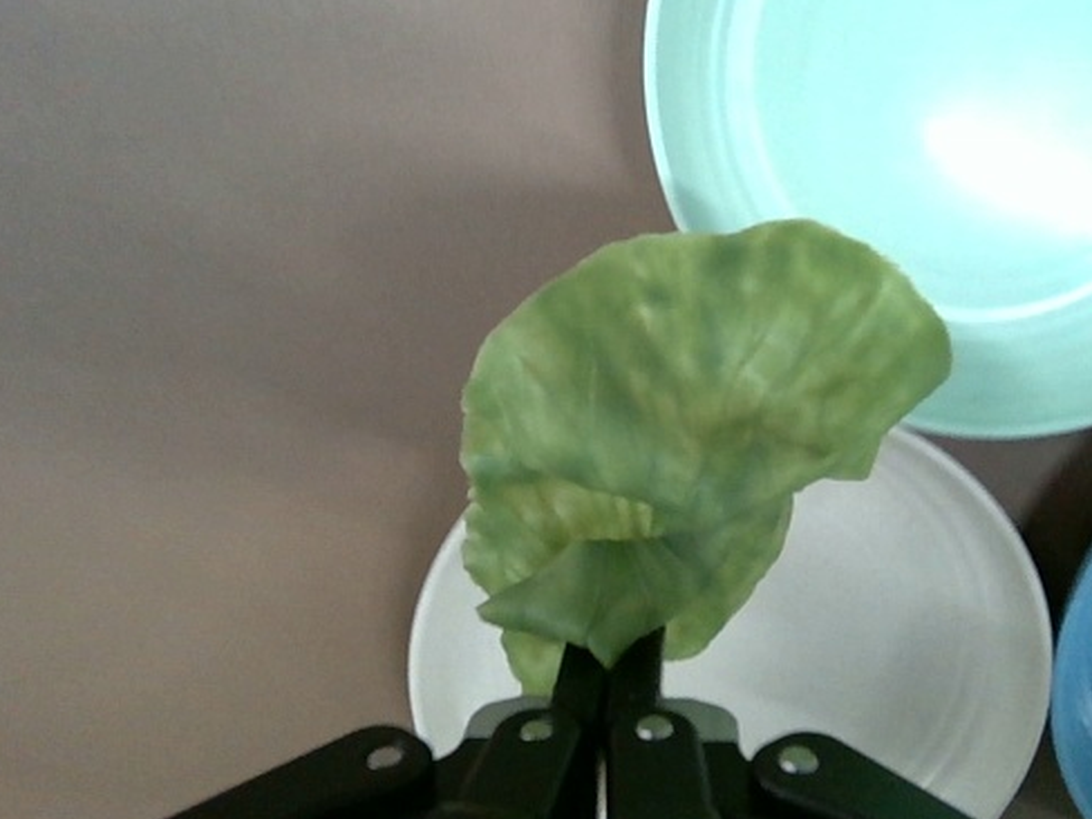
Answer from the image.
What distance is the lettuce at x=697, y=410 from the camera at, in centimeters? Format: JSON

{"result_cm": 15}

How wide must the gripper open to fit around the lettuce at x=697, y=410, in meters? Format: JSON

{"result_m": 0.06}

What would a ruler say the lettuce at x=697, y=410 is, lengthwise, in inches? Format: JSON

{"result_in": 4}

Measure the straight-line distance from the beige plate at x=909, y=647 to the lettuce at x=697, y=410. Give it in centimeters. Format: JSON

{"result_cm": 17}

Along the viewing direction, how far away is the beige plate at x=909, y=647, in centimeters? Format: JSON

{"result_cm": 28}

